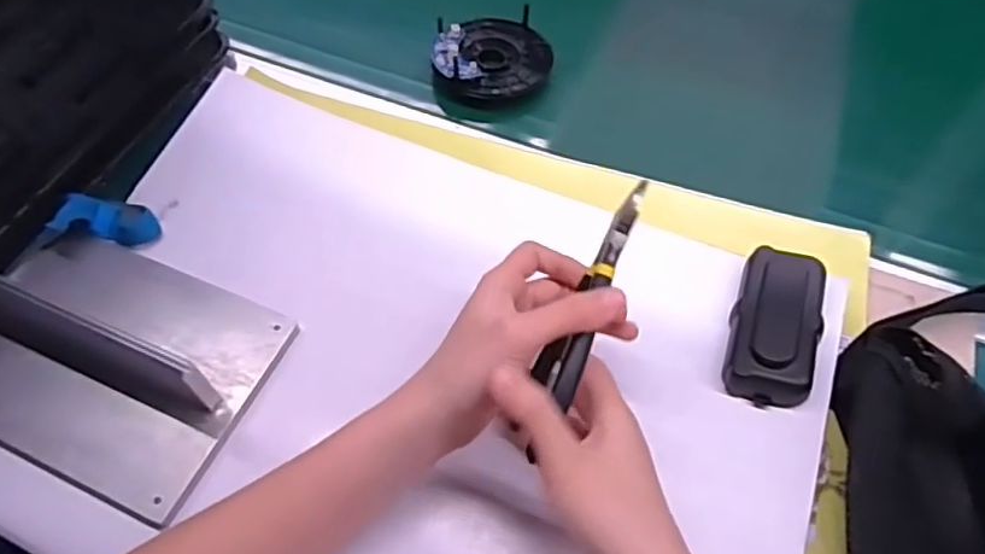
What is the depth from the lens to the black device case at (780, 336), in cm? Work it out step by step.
Edges: (789, 252), (760, 407)
Physical size across the view ≈ 10.0 cm
Apparent size = √((789 − 760)² + (407 − 252)²) = 158 px
Focal length ≈ 680 px
Distance from the camera = focal length × physical size ÷ apparent size = 680 × 10.0 ÷ 158 = 43.0 cm
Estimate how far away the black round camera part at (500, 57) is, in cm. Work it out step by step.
Edges: (431, 57), (554, 57)
Physical size across the view ≈ 10.7 cm
Apparent size = 554 − 431 = 123 px
Distance from the camera = focal length × physical size ÷ apparent size = 680 × 10.7 ÷ 123 = 59.2 cm
